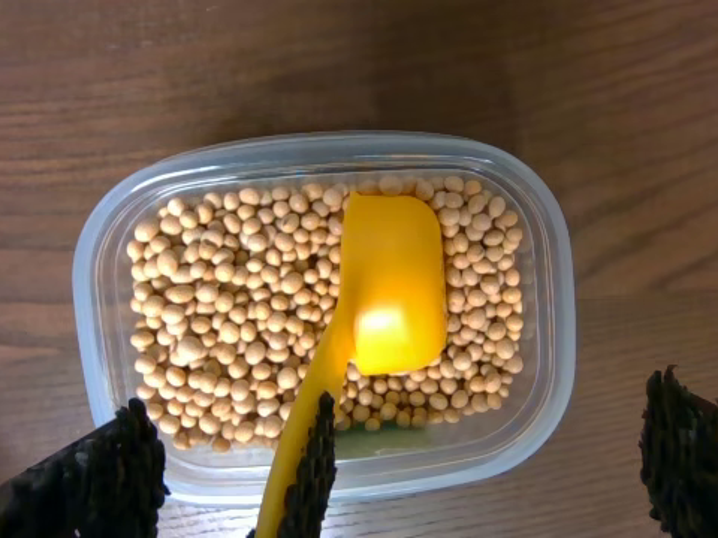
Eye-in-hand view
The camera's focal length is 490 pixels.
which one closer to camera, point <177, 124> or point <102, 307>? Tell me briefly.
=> It looks like point <102, 307> is nearer.
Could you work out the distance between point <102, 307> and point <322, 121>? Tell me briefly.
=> Roughly 11.7 cm in a straight line.
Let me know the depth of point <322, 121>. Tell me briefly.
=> Around 21.7 cm.
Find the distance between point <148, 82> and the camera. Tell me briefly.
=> Roughly 21.6 cm.
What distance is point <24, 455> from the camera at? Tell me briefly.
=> About 23.5 cm.
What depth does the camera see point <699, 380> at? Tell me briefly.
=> Close to 23.0 cm.
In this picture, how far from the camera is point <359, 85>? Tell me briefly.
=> It's roughly 21.5 cm from the lens.
